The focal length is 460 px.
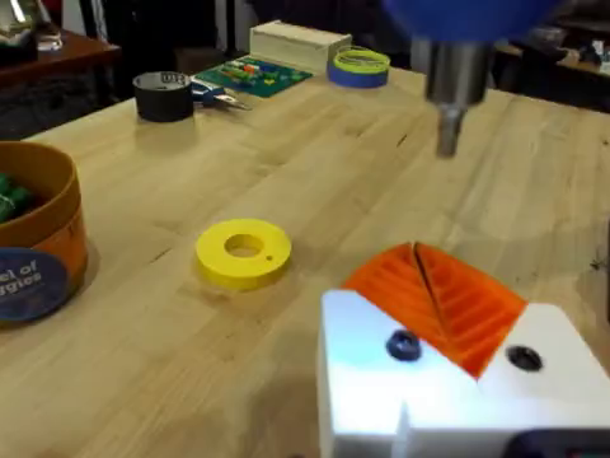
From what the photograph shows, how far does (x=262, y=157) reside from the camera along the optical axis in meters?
0.62

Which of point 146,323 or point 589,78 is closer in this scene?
point 146,323

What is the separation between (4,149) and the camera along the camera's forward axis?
395mm

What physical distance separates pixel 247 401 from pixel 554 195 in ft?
1.53

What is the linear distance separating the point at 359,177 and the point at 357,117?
0.651 ft

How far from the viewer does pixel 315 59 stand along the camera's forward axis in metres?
0.92

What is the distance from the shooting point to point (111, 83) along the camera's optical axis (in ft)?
7.18

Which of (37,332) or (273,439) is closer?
(273,439)

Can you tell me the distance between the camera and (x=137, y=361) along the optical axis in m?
0.34

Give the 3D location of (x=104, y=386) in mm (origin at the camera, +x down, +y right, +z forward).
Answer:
(109, -139, 320)

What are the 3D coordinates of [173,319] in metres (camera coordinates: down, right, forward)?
(0.074, -0.107, 0.373)

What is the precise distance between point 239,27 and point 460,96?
257.0 centimetres

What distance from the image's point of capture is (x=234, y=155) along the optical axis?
0.61 meters

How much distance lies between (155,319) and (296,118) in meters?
0.45

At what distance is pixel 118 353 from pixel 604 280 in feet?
1.45

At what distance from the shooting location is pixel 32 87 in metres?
3.21

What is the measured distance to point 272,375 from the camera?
1.098ft

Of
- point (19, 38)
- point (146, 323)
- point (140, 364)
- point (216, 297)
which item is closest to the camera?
point (140, 364)

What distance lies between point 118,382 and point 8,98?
3.40 meters

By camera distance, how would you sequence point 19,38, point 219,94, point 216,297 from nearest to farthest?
point 216,297 → point 219,94 → point 19,38

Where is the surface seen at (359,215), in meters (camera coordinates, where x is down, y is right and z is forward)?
(-0.015, 0.060, 0.515)

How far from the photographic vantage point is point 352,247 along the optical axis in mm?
466

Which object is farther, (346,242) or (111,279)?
(346,242)
